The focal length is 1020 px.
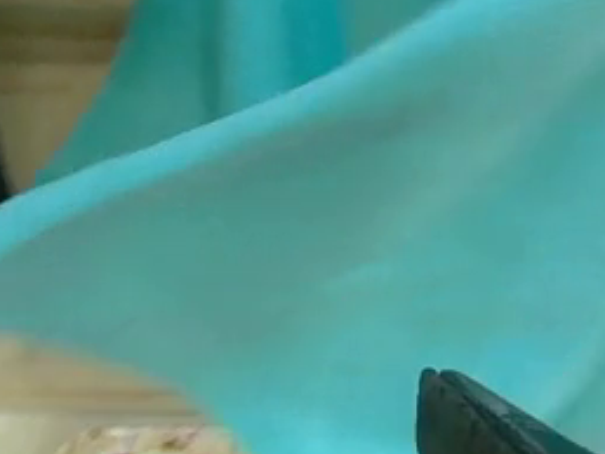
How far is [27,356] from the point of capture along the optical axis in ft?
1.387

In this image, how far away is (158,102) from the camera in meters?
0.527

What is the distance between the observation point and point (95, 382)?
43.8 cm

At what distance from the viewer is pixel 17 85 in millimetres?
569

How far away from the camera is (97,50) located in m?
0.577

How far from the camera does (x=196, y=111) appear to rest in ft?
1.667
